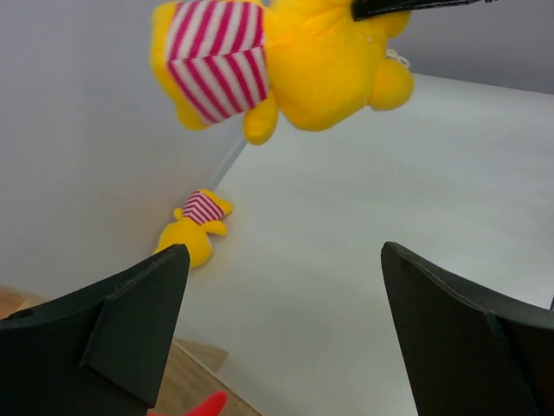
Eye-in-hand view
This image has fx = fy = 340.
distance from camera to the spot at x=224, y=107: 24.7 cm.
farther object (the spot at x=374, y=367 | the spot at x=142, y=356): The spot at x=374, y=367.
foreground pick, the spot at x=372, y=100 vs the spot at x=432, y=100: The spot at x=372, y=100.
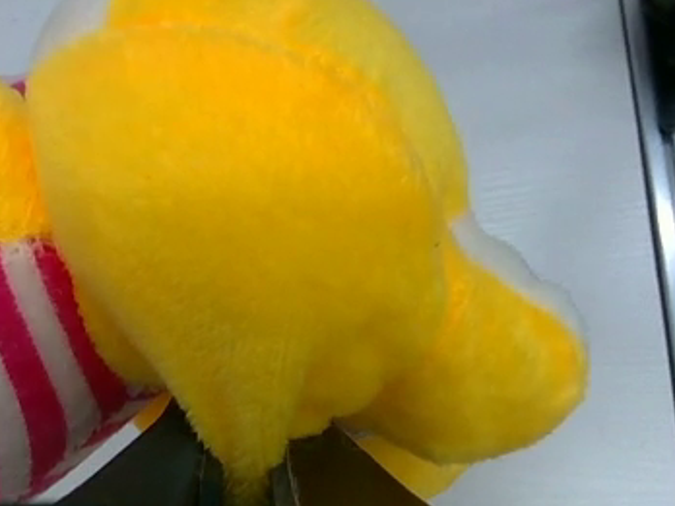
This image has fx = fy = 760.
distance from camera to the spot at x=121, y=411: 11.6 cm.
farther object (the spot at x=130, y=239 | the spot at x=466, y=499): The spot at x=466, y=499.
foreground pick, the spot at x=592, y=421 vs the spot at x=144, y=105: The spot at x=144, y=105.
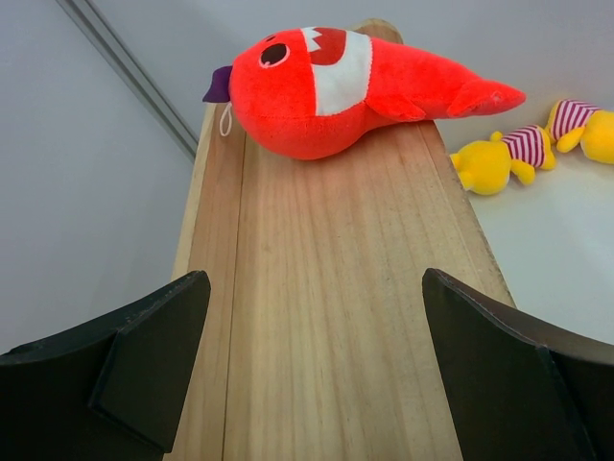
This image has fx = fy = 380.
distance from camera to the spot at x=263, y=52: 27.7 cm.
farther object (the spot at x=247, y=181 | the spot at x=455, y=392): The spot at x=247, y=181.
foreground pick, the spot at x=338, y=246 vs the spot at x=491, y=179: The spot at x=338, y=246.
